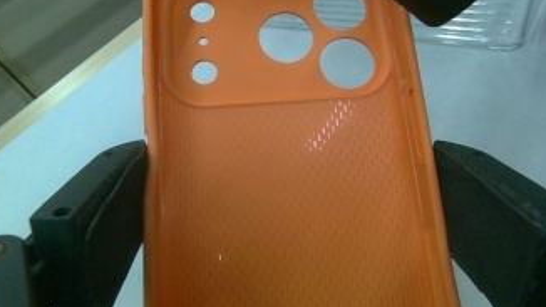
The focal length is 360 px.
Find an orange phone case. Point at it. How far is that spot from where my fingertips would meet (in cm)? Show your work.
Where the fingertips would meet: at (284, 163), depth ≈ 11.4 cm
Orange phone case: at (295, 247), depth ≈ 8.8 cm
Ahead = object depth - fingertip depth = 8.8 - 11.4 = -2.6 cm
Right of the fingertips ≈ 0.1 cm
Down from the fingertips ≈ 1.9 cm
Total distance = √(ahead² + right² + down²) = √((-2.6)² + 0.1² + 1.9²) = 3.2 cm
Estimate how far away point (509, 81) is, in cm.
20.7
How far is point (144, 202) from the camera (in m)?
0.086
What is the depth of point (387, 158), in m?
0.092
